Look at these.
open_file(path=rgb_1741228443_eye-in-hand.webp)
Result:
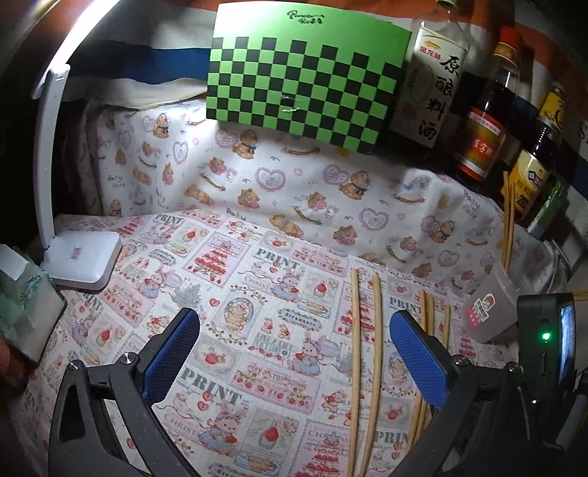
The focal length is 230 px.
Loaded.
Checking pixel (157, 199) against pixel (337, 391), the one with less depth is pixel (337, 391).
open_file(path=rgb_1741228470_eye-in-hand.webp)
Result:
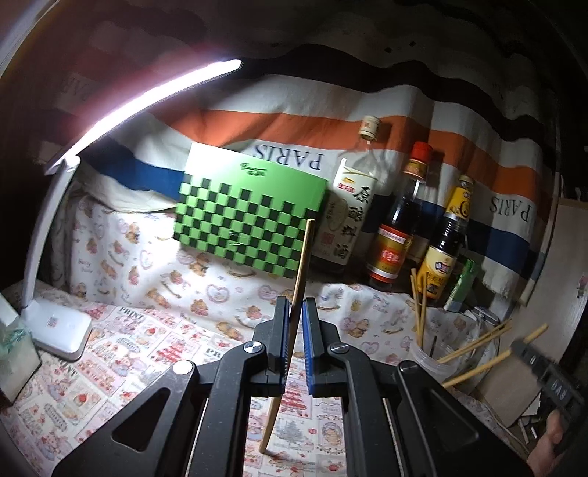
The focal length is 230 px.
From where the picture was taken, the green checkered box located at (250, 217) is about 27 cm away.
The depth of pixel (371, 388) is 6 cm.
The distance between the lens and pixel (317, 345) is 8 cm.
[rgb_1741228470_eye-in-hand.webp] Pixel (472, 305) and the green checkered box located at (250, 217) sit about 51 cm from each other.
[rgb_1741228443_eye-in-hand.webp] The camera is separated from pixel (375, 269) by 29 cm.
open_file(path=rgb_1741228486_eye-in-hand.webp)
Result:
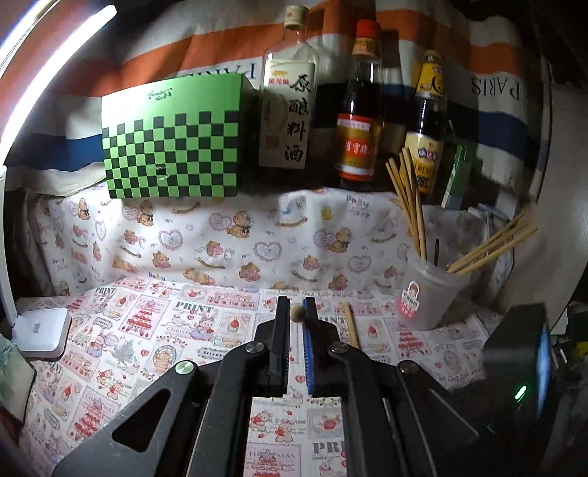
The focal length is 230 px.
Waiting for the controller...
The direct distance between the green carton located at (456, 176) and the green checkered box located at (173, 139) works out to 39 cm.
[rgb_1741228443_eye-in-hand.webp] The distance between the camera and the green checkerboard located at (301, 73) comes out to 15 cm.
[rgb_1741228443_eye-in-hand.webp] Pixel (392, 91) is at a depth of 14 cm.
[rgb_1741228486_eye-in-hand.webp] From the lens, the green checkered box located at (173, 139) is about 19 cm away.
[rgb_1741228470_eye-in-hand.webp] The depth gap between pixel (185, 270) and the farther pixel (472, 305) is 7 cm.
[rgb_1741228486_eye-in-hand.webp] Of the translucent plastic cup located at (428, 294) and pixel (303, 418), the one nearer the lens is pixel (303, 418).
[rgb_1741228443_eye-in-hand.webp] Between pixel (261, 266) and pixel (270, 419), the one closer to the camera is pixel (270, 419).
